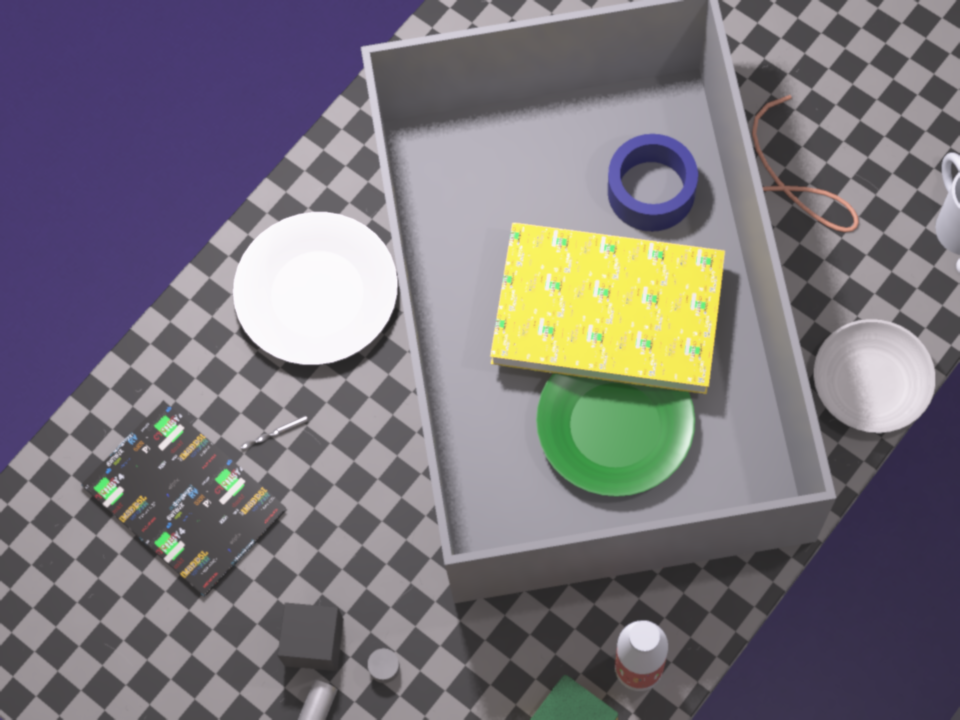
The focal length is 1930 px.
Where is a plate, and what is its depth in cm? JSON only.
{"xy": [613, 432], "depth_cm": 214.5}
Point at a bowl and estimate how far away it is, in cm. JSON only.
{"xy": [874, 375], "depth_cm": 215.9}
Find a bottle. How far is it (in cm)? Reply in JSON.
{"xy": [641, 655], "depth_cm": 192.8}
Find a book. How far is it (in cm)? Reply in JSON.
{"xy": [608, 308], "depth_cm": 215.1}
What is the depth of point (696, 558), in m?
2.08
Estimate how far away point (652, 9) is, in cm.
215.4
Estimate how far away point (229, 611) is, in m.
2.10
